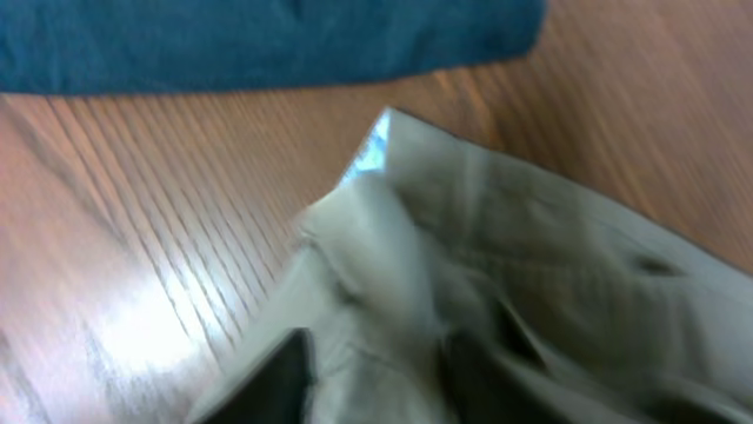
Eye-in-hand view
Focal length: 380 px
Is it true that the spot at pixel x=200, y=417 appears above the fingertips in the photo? No.
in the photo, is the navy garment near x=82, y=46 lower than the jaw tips No.
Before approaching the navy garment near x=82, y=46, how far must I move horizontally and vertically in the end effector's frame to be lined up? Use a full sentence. Move the gripper 13 cm to the left and 6 cm up.
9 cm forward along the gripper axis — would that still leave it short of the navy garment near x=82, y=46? yes
